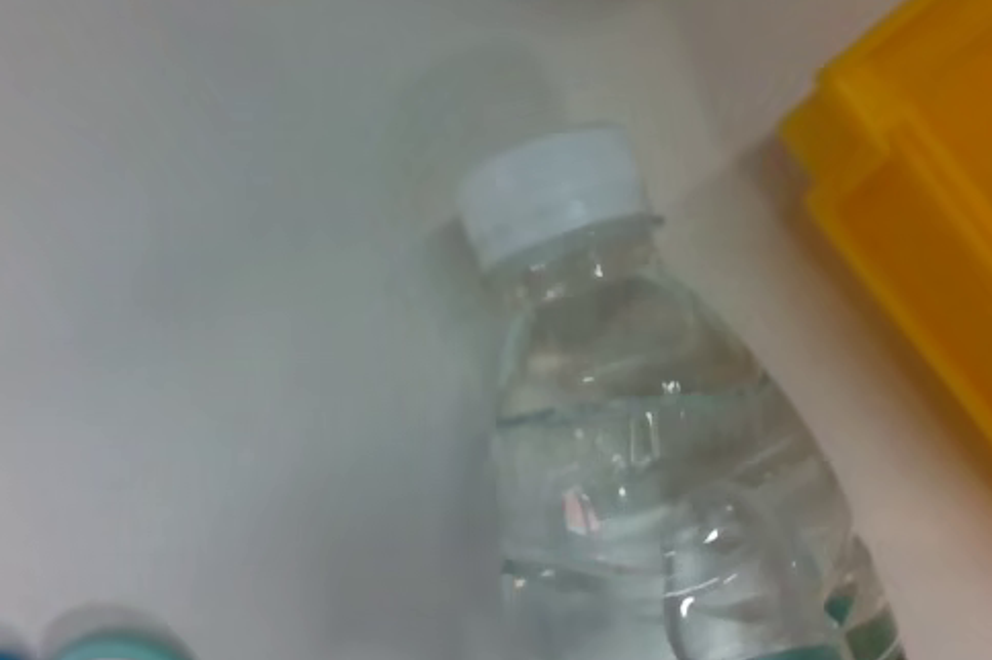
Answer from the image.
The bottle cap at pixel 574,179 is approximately 0.016 m in width.
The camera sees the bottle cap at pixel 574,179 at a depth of 0.200 m.
